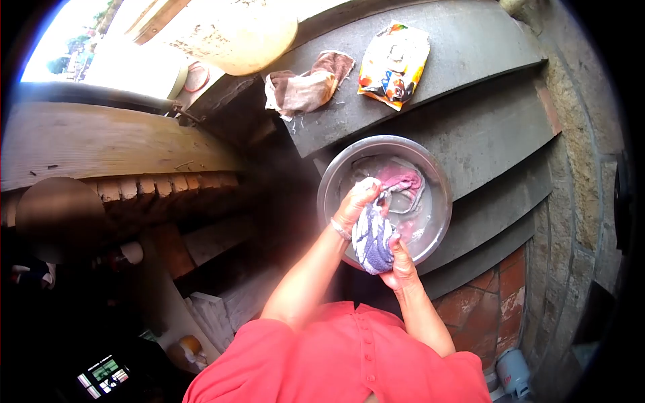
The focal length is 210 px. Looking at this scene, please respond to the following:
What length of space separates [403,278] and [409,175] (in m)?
0.286

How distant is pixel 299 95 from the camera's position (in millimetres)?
438

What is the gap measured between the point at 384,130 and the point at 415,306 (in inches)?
18.85

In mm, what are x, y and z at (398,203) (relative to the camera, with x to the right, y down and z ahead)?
(231, 6, 537)

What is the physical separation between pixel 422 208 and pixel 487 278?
0.979 meters

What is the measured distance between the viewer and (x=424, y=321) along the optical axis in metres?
0.301

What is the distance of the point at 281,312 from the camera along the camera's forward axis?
326mm

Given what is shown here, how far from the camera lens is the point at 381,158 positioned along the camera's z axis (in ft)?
1.774

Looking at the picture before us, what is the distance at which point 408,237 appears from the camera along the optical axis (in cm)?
53.8

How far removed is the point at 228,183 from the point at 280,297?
0.498 m

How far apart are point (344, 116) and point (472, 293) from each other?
1316 mm

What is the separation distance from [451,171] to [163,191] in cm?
79.1

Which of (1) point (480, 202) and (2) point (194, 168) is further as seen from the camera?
(1) point (480, 202)

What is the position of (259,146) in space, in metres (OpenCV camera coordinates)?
(-0.230, -0.229, 0.828)

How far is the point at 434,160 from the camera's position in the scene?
43.4 cm

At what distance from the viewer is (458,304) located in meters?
0.966

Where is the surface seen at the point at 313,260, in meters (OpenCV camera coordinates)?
(-0.001, 0.106, 0.361)

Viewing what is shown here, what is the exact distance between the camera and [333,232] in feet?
1.246

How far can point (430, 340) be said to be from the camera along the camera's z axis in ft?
0.912
